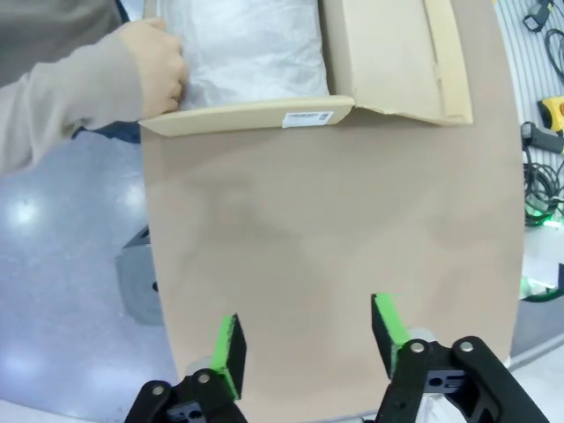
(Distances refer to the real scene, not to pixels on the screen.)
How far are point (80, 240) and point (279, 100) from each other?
4.519ft

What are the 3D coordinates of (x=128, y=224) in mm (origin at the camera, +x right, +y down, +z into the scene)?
(-682, 32, 1288)

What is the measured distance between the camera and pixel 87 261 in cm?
128.8

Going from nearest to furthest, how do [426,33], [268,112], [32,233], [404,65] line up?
[268,112] → [404,65] → [426,33] → [32,233]

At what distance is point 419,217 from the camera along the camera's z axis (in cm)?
43.8

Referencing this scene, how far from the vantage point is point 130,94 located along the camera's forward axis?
0.828 ft

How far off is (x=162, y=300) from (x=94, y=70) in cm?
32.0

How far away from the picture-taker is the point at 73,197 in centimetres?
125.3

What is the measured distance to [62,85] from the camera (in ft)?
0.691

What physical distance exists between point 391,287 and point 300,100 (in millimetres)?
302

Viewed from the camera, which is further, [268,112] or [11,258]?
[11,258]

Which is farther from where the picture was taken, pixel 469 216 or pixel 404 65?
pixel 469 216

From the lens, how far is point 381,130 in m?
0.421

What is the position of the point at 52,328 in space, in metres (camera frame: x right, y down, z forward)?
(-1.235, 0.593, 1.315)

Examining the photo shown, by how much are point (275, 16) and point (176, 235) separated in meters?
0.304

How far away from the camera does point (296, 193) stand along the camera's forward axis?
0.423 metres

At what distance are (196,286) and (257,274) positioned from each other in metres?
0.089

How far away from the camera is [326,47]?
1.198ft

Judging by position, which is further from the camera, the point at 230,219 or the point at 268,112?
the point at 230,219

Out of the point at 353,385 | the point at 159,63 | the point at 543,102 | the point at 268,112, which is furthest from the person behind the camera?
the point at 543,102

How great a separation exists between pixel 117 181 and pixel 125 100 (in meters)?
1.172

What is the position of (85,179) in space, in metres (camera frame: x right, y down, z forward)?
(-0.902, -0.171, 1.251)

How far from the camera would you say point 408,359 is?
89mm
